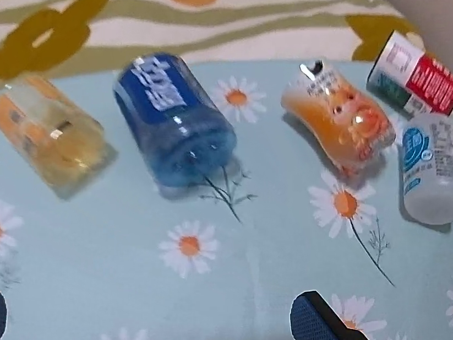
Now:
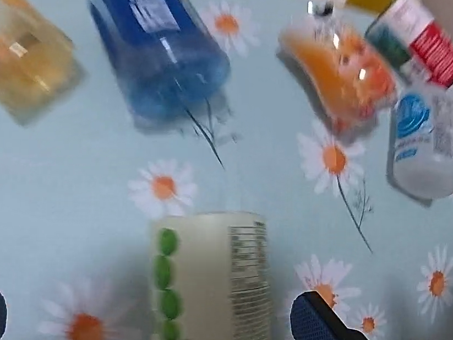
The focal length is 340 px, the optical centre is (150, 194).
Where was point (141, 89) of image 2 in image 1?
[161, 161]
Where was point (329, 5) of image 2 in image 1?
[319, 62]
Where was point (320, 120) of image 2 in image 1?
[328, 170]
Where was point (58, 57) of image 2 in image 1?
[91, 139]
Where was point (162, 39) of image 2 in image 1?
[174, 116]
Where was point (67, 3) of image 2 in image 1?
[96, 92]
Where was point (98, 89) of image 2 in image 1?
[128, 165]
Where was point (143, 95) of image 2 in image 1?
[164, 166]
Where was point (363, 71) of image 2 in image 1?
[357, 116]
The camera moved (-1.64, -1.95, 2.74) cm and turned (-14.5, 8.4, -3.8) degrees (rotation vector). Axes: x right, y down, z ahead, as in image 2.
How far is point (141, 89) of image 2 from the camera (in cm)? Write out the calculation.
Match in image 1: (161, 161)
Lens distortion: small
Without the rotation = (161, 161) rotated by (14.5, -8.4, 3.8) degrees = (115, 69)
Disparity in x = 115 - 141 = -26 px
Pixels from centre = 115 - 150 = -35 px
Depth = (focal length * move right - pixels from centre * move ahead) / disparity = (340 * (-1.64) - (-35) * 2.74) / (-26) = (-557.6 - (-95.9)) / (-26) = -461.7 / (-26) = 17.8 cm
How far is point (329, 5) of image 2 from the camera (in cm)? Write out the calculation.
Match in image 1: (319, 62)
Lens distortion: too large to triangulate
Depth: about 18.5 cm
